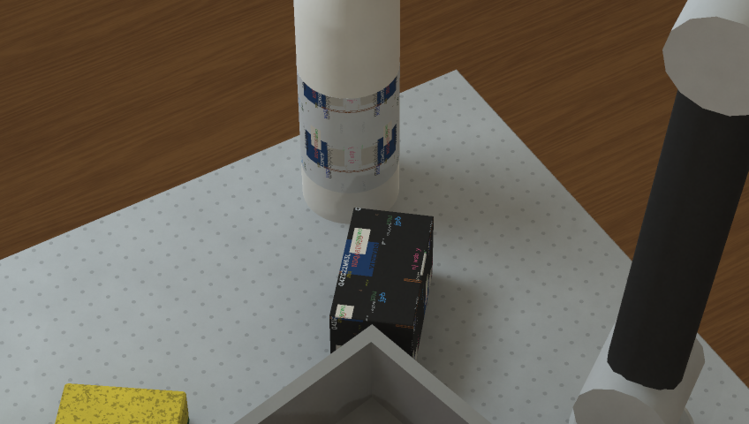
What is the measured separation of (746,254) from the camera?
101.22 inches

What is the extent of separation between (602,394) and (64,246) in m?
0.530

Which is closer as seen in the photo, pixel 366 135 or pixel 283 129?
pixel 366 135

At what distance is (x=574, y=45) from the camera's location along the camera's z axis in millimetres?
2852

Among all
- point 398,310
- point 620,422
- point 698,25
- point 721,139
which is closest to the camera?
point 698,25

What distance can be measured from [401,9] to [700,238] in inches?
64.17

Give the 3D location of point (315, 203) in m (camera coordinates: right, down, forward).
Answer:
(-0.053, -0.007, 1.738)

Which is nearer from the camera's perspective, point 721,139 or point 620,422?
point 721,139

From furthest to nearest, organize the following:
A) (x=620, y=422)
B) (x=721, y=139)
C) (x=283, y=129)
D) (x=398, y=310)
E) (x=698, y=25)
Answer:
(x=283, y=129) > (x=398, y=310) > (x=620, y=422) > (x=721, y=139) > (x=698, y=25)

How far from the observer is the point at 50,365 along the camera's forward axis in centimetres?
163.2

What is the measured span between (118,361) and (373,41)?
344 millimetres

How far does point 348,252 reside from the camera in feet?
5.306

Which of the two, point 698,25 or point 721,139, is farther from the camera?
point 721,139

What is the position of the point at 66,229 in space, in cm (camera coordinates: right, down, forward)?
(-41.3, 2.3, 260.9)

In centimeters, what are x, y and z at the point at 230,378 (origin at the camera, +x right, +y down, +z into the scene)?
(-12.0, 13.9, 162.1)

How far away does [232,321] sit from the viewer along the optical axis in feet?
5.455

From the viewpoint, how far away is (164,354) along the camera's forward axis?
1639 millimetres

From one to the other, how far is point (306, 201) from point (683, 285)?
48.8cm

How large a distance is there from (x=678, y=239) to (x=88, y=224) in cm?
62.2

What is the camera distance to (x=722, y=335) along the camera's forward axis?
8.130 ft

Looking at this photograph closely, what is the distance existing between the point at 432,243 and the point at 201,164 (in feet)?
3.514

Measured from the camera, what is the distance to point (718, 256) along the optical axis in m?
1.354

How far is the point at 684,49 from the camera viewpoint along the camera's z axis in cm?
118.8
